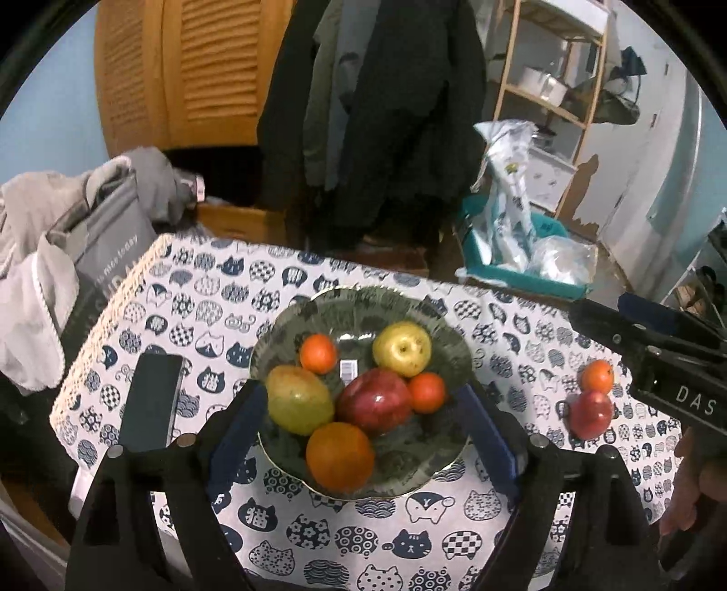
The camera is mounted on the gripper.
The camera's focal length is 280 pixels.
1. how far is the large orange seen at [339, 457] from the spot at pixel [327, 406] in real life
Measure in centimeters. Use a full sentence.
The large orange seen at [339, 457] lies at a distance from the spot at pixel [327, 406] of about 6 centimeters.
2. depth from camera for the green plate seen at [454, 346]
Measure in centimeters. Use a full sentence.
Judging by eye, the green plate seen at [454, 346] is 31 centimeters from the camera.
3. Could you check which is nearer to the camera, the white barcode sticker seen at [348, 369] or the yellow apple seen at [402, 348]? Use a full sentence.
Of the two, the white barcode sticker seen at [348, 369] and the yellow apple seen at [402, 348], the one nearest the camera is the yellow apple.
4. Q: distance between the green plate seen at [454, 346] and the cat-print tablecloth seen at [500, 509], in centimeters? Use a full sentence.
A string stretched from the green plate seen at [454, 346] to the cat-print tablecloth seen at [500, 509] would measure 20 centimeters.
5. delta depth the teal bin seen at [513, 273] vs the cat-print tablecloth seen at [500, 509], in centimeters? Use a full sentence.
How much farther the teal bin seen at [513, 273] is than the cat-print tablecloth seen at [500, 509] from the camera: 29 centimeters.
6. Can you measure the white barcode sticker seen at [348, 369] to the yellow apple seen at [402, 348], in centimeters? Use a full sentence.
The estimated distance from the yellow apple seen at [402, 348] to the white barcode sticker seen at [348, 369] is 9 centimeters.
